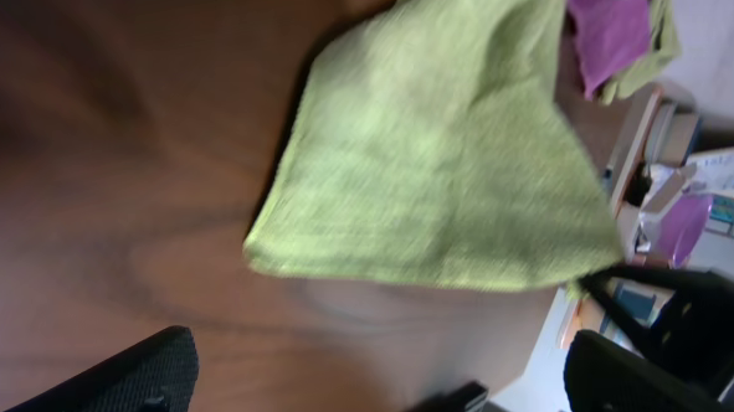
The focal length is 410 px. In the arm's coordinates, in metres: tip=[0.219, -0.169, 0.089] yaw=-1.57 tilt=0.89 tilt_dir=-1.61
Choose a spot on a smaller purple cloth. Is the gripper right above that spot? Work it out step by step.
Smaller purple cloth: at (606, 4)
Where the gripper would land: (162, 212)
Offset right in the image ≈ 0.440 m
Offset up in the image ≈ 0.069 m
Image right, in the arm's axes = (cos(yaw), sin(yaw)) = (cos(-1.57), sin(-1.57)) = (0.001, -1.000)
Image up, in the arm's axes = (-sin(yaw), cos(yaw)) = (1.000, 0.001)
Move = offset right × image right + offset up × image up = 0.440 × (0.001, -1.000) + 0.069 × (1.000, 0.001) = (0.069, -0.440) m
New position = tip + move = (0.219, -0.169) + (0.069, -0.440) = (0.288, -0.609) m
Distance to move = √(0.069² + (-0.440)²) = 0.445 m
Lined up (within 0.02 m)? 0.445 ≥ 0.02, so no
